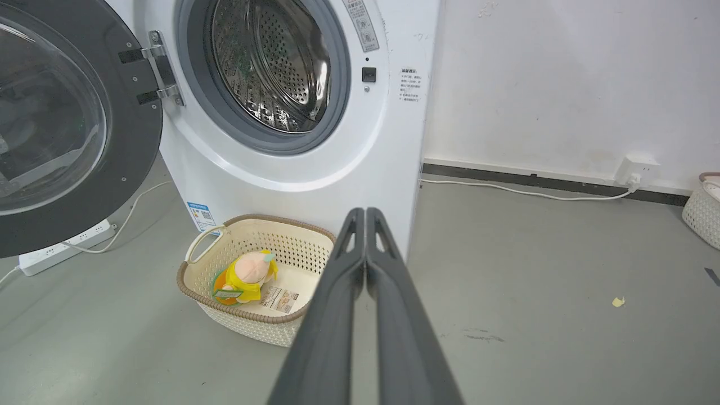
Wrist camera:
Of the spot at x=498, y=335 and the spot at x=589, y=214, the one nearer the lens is the spot at x=498, y=335.
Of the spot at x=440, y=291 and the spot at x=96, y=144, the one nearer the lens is the spot at x=96, y=144.
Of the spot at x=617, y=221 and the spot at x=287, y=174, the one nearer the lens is the spot at x=287, y=174.
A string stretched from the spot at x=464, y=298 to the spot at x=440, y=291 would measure 6cm.
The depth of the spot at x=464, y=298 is 65cm.
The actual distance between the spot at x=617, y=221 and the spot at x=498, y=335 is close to 63cm.
